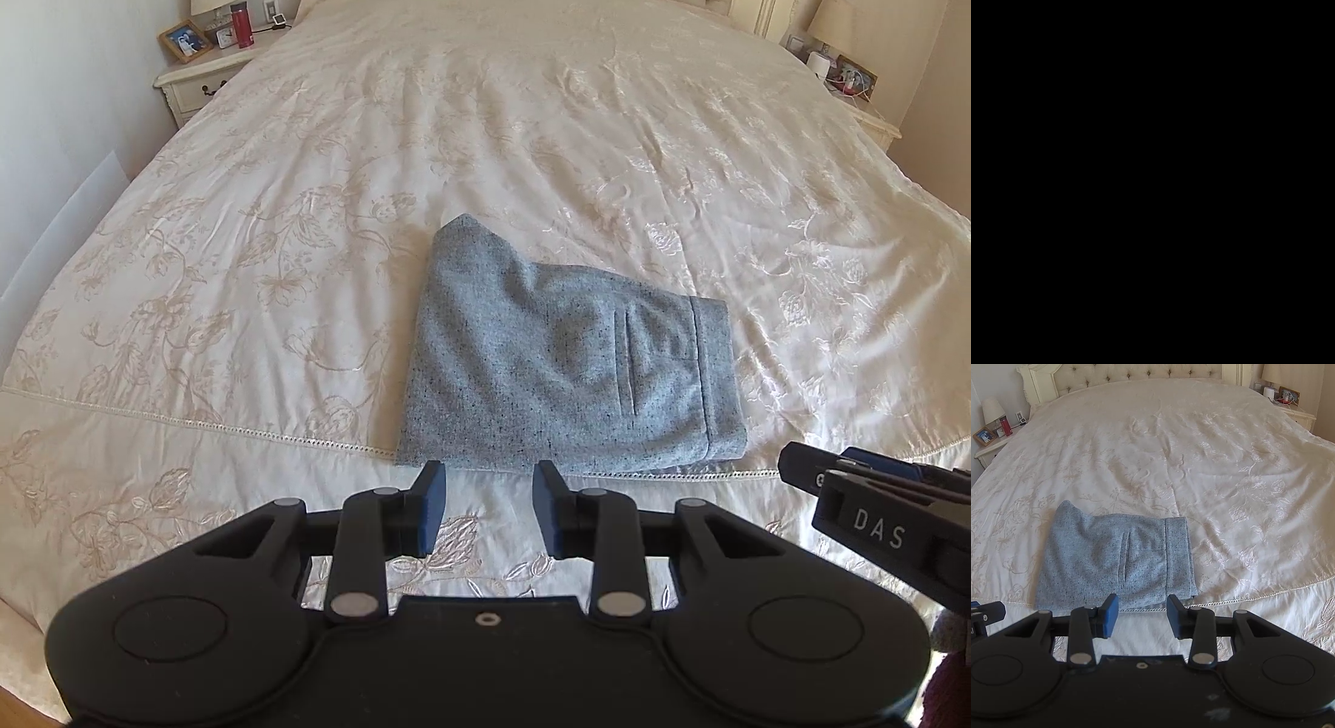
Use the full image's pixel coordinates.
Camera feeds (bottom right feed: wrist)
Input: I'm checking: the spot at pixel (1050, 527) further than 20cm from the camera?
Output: yes
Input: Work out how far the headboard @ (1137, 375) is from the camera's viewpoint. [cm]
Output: approx. 122.7cm
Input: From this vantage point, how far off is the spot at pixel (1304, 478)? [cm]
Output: approx. 49.7cm
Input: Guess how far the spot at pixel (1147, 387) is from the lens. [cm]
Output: approx. 109.7cm
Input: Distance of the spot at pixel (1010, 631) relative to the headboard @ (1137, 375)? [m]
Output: approx. 1.800m
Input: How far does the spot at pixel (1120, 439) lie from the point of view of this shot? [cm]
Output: approx. 73.1cm
